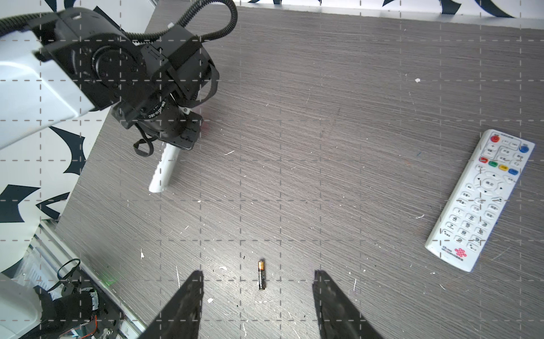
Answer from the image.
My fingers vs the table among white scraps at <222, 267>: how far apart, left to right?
6.8 centimeters left
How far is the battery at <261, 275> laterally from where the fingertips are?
0.6 centimeters right
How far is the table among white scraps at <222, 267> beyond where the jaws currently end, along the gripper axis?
roughly 18.8 centimeters
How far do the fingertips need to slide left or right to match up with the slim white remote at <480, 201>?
29.4 centimeters right
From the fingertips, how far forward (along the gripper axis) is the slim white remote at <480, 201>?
roughly 14.3 centimeters
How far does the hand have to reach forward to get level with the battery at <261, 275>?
roughly 16.0 centimeters
